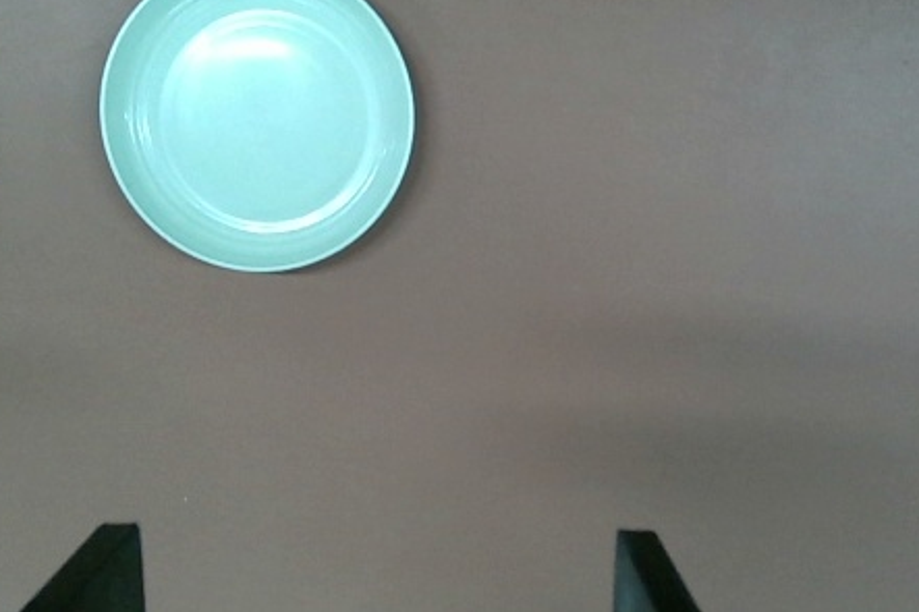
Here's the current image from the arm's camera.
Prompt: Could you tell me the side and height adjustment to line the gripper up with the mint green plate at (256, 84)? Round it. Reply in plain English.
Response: The alignment correction needed for the mint green plate in the gripper's frame is 10 cm left and 13 cm up.

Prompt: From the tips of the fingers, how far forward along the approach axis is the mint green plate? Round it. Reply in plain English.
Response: Along the tool axis, the mint green plate sits beyond the tool tip by 38 cm.

